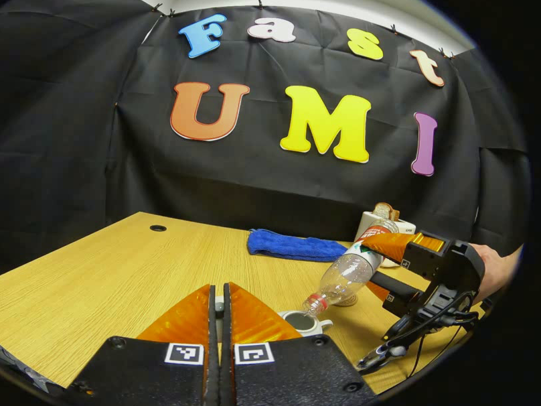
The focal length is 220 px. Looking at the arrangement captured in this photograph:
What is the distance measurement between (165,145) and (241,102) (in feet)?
1.126

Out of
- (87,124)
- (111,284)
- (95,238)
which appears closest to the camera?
(111,284)

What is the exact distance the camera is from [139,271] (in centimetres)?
32.2

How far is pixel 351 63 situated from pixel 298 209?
2.529 ft

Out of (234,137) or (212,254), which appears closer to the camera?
(212,254)

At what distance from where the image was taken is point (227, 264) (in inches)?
17.89

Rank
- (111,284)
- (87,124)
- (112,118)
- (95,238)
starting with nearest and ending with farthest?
1. (111,284)
2. (95,238)
3. (87,124)
4. (112,118)

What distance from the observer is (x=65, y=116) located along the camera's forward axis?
1.325 ft

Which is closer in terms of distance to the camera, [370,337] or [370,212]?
[370,337]

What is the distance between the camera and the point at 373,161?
28.60 inches

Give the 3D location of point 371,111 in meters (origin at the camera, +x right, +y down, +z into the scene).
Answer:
(0.422, -0.397, 0.714)

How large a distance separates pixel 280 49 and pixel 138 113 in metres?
0.683

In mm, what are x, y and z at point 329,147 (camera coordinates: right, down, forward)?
(222, -224, 733)

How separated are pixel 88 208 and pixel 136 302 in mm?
608

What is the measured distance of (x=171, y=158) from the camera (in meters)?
0.696

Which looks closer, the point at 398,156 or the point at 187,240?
the point at 187,240

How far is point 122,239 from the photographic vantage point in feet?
1.400

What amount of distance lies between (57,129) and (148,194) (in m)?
0.459

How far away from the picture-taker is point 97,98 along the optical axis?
1.680 feet

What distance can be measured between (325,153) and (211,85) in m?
0.534

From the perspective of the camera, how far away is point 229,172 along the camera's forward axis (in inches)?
28.31

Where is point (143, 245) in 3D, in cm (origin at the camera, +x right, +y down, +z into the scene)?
(-29.7, 11.9, 43.5)

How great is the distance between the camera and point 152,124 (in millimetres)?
676
